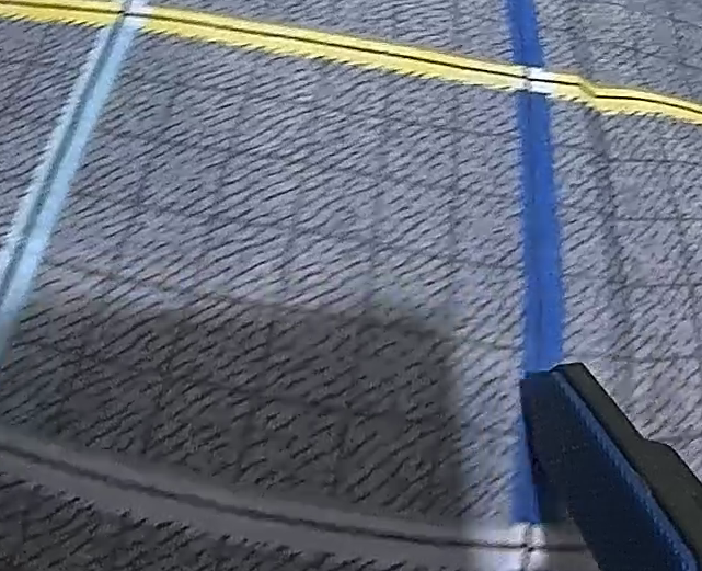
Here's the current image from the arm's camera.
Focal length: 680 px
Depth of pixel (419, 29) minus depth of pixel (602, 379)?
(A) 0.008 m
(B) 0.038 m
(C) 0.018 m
(B)
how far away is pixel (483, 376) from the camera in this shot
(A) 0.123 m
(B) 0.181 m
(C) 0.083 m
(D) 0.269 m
(A)
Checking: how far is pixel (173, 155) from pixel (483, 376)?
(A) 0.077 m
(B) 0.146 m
(A)
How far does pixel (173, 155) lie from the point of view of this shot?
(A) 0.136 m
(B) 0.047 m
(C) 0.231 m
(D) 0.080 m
(A)
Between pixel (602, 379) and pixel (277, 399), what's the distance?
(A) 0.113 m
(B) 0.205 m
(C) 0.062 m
(C)
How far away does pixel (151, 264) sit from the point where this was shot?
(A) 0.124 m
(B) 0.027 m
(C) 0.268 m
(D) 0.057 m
(A)
